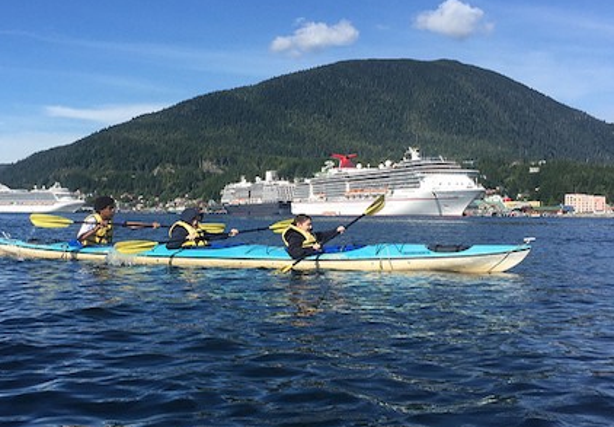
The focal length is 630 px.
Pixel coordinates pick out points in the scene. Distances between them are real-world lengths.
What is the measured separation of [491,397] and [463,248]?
39.8 ft

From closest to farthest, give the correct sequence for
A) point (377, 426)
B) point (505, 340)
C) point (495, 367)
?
1. point (377, 426)
2. point (495, 367)
3. point (505, 340)

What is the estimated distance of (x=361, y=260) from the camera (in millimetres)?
18971

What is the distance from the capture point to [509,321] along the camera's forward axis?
39.4 feet

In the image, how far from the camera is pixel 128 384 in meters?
7.39

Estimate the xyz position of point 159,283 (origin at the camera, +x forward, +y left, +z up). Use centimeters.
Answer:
(1683, 395, -187)

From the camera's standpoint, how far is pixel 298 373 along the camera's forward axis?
803cm

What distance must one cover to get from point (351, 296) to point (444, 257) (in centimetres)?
497

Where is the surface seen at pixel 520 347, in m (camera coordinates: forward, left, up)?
(9.80, -3.26, -2.05)

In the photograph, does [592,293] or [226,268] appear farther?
[226,268]

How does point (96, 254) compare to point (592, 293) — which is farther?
point (96, 254)

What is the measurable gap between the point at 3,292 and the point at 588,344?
13.2m

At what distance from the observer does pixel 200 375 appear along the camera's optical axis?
25.9ft

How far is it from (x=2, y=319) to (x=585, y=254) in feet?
92.6

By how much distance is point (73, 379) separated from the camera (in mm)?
7584

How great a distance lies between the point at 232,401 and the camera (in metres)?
6.86

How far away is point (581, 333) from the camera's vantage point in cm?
1106

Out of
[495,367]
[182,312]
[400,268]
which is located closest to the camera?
[495,367]

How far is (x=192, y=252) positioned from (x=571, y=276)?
12.4 m

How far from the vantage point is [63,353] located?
354 inches

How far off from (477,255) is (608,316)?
610 centimetres

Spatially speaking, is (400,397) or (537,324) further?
(537,324)

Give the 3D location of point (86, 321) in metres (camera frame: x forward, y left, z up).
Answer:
(11.59, 4.07, -1.99)
